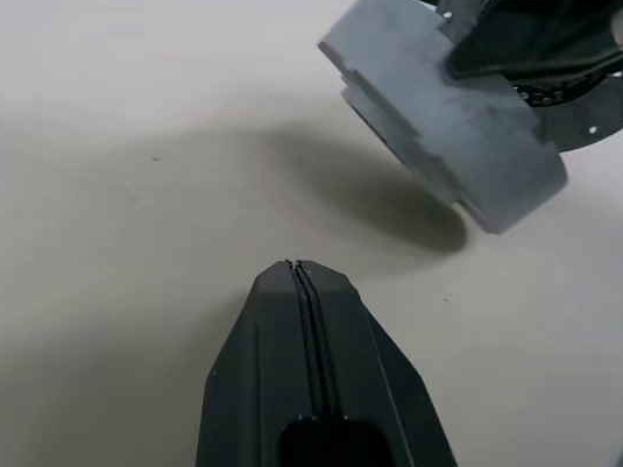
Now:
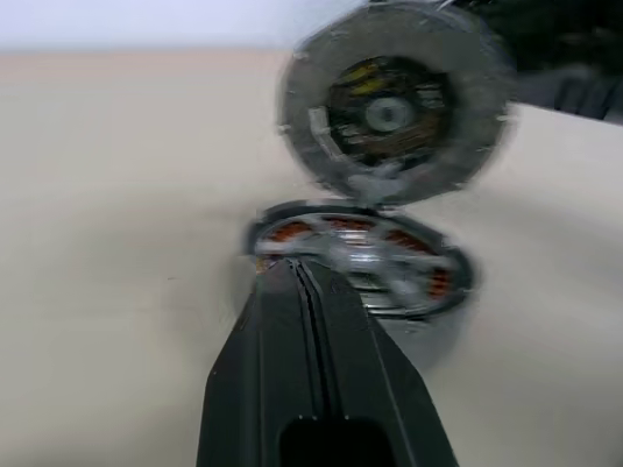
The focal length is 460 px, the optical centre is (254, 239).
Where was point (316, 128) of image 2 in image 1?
moved
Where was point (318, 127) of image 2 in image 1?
moved
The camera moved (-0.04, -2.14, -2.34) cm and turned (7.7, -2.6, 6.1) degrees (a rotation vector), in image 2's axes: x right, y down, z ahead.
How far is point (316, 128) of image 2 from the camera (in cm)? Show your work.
In image 1: it moved, so can't triangulate
Estimated depth ≈ 17.4 cm
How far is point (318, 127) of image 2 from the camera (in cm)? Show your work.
In image 1: it moved, so can't triangulate
Estimated depth ≈ 17.3 cm
